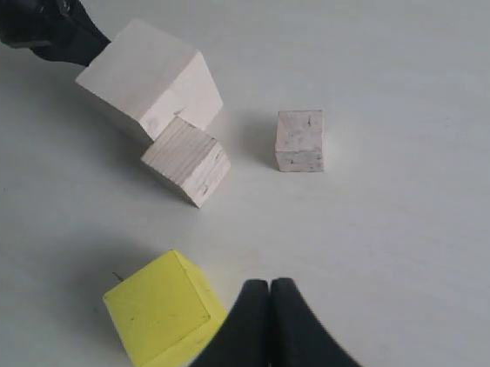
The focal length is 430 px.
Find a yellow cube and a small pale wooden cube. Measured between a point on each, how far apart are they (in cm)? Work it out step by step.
Yellow cube: at (165, 310), depth ≈ 29.7 cm
Small pale wooden cube: at (298, 145), depth ≈ 35.3 cm
Offset in the image plane ≈ 15.4 cm
Depth offset = 35.3 - 29.7 = 5.6 cm
Straight-line distance = √(offset in the image plane² + depth offset²) = √(15.4² + 5.6²) = 16.4 cm
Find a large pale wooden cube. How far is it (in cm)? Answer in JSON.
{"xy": [148, 78], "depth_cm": 35.4}
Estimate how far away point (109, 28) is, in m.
0.50
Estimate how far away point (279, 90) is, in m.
0.42
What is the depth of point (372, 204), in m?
0.36
